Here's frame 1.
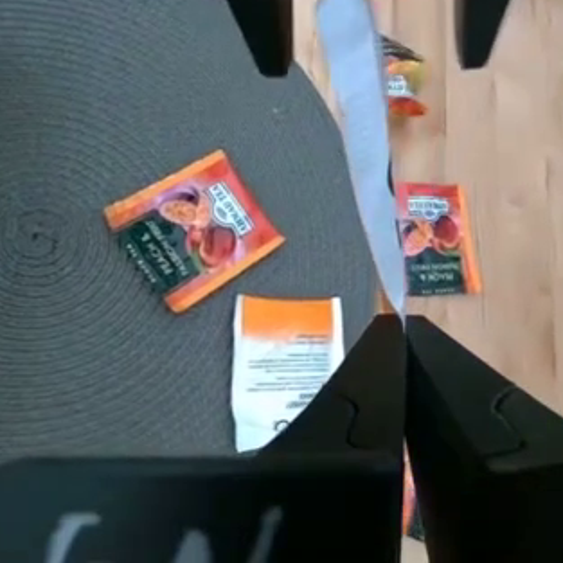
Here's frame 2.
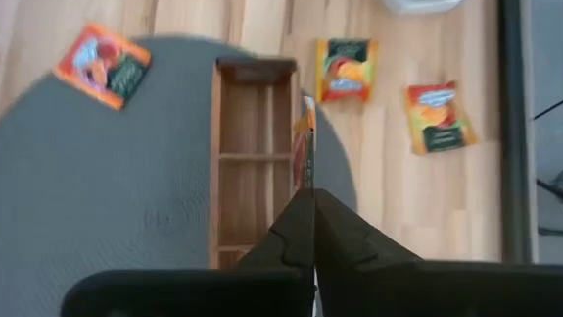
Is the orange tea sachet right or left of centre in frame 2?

Right.

